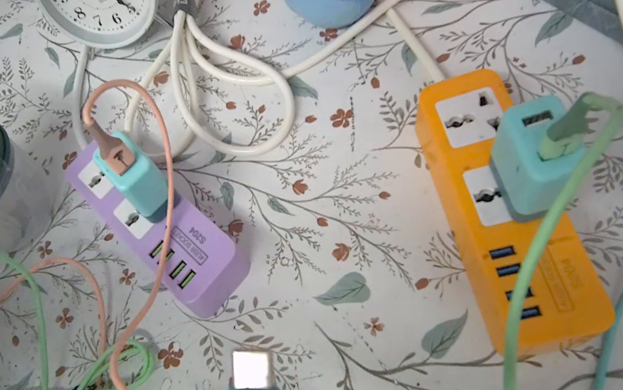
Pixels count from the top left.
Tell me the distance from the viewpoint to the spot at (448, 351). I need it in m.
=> 0.252 m.
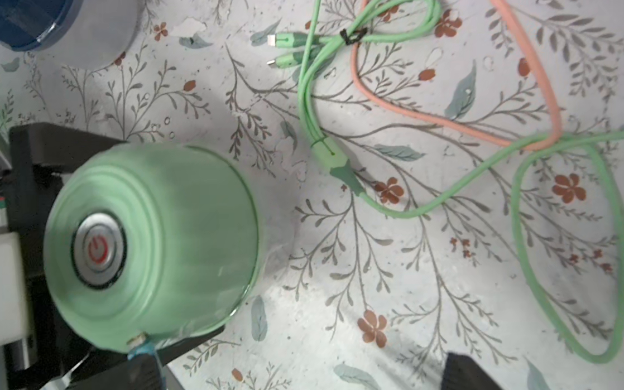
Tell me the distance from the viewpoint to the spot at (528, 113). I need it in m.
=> 0.199 m.
